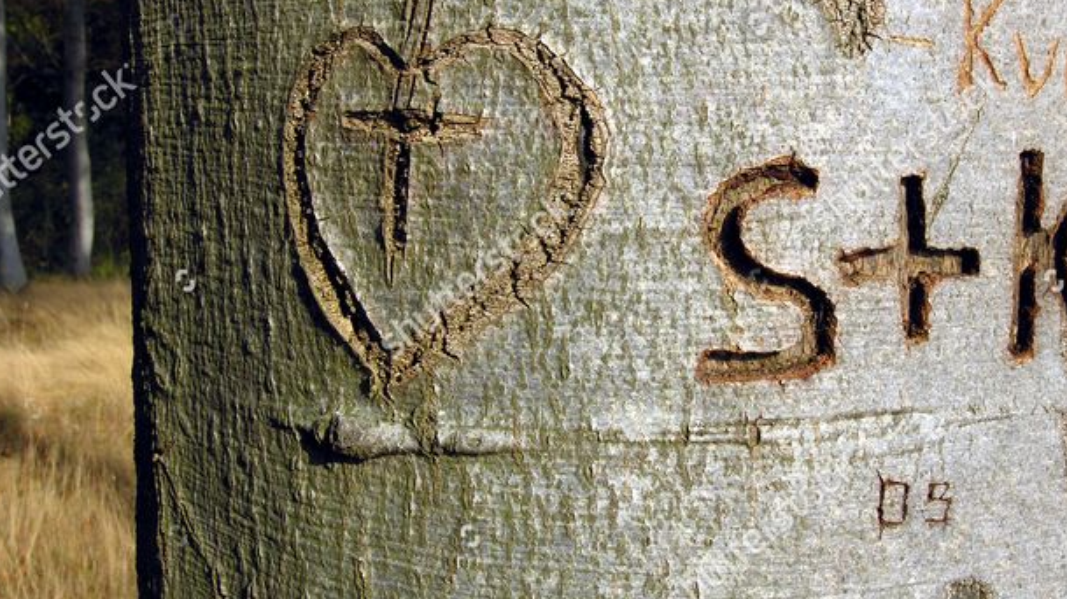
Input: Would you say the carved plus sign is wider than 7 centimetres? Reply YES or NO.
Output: NO.
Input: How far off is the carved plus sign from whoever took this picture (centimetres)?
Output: 66.8 centimetres.
